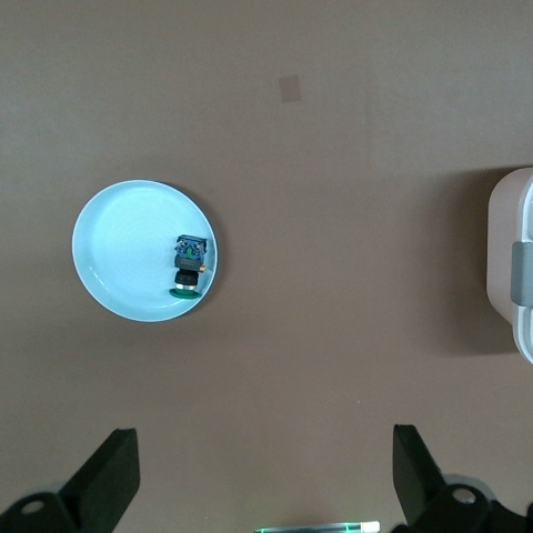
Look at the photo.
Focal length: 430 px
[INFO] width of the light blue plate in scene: 183 mm
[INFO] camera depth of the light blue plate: 558 mm
